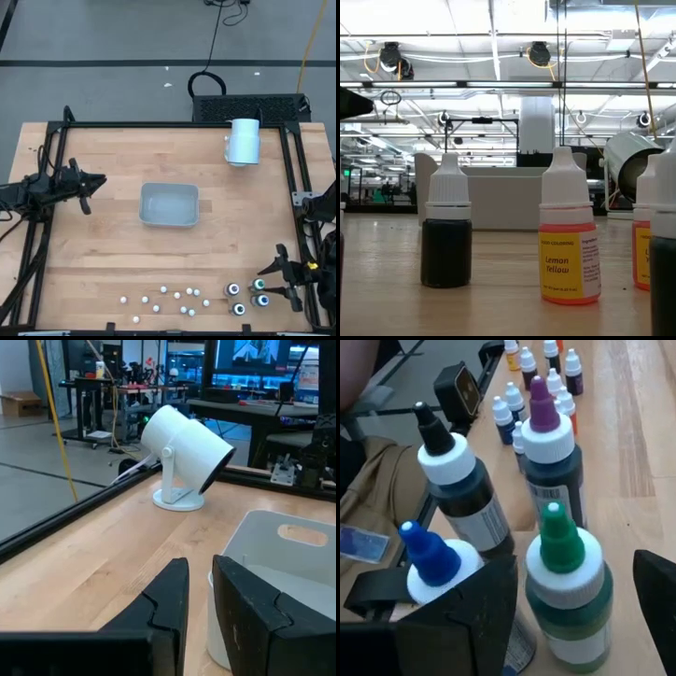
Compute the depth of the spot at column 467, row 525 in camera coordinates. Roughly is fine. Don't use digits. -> one hundred eighty-five millimetres
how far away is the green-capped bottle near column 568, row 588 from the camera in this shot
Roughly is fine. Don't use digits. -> one hundred one millimetres
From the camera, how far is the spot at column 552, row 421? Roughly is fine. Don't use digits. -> one hundred forty-six millimetres
